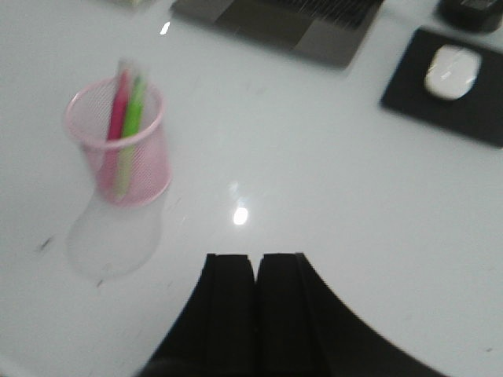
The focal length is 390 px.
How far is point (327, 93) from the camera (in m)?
0.54
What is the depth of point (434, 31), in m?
0.63
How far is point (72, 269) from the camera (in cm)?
36.8
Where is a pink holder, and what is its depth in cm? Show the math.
Location: (137, 157)
Edge pixels: (86, 159), (161, 122)
Size in pixels = sqrt((161 - 86)**2 + (159 - 122)**2) = 84 px
Real size ~ 7.6 cm
Depth = focal length * real size / size in pixels = 390 * 7.6 / 84 = 35.3 cm
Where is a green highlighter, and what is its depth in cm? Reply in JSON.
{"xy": [135, 106], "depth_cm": 37.9}
